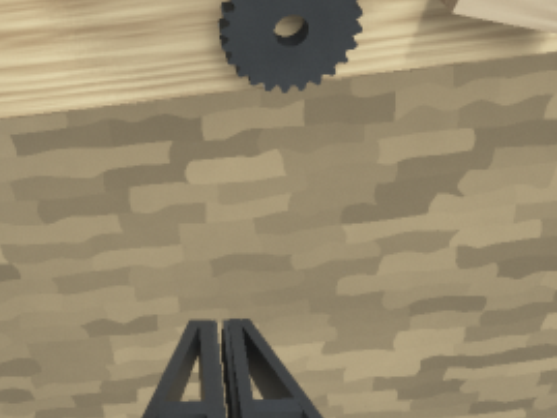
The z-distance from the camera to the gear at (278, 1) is 0.6 feet.
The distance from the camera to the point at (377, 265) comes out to 4.8 feet.
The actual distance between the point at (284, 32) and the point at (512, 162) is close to 3.9 feet.
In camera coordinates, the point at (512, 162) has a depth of 4.4 feet.
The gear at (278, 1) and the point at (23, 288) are 4.2 feet apart.
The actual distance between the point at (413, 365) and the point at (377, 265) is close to 1.2 feet.
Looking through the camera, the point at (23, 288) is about 4.4 feet away.
